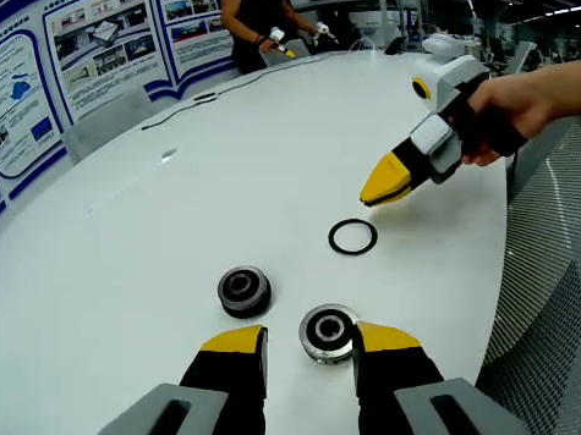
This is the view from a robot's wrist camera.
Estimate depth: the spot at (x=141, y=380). 0.159 m
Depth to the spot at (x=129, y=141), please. 0.718 m
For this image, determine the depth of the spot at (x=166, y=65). 1.823 m
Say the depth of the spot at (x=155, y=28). 1.556 m
